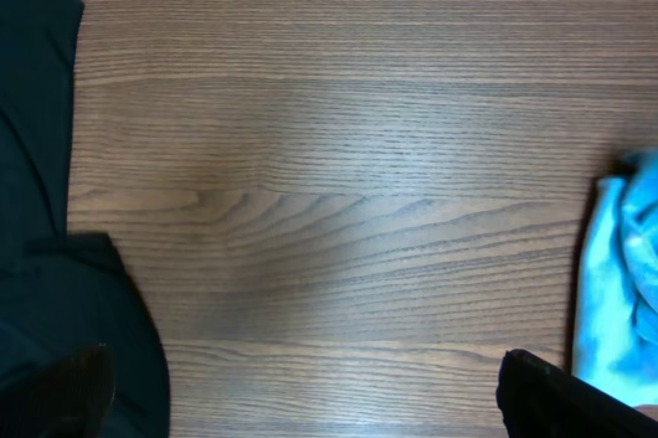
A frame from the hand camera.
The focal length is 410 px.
What's the along-axis gap between the gripper tips and the black garment @ x=24, y=297? Measure in mm. Number only. Answer: 187
Please say whether the black garment @ x=24, y=297 lies to the right of the robot's hand. Answer: No
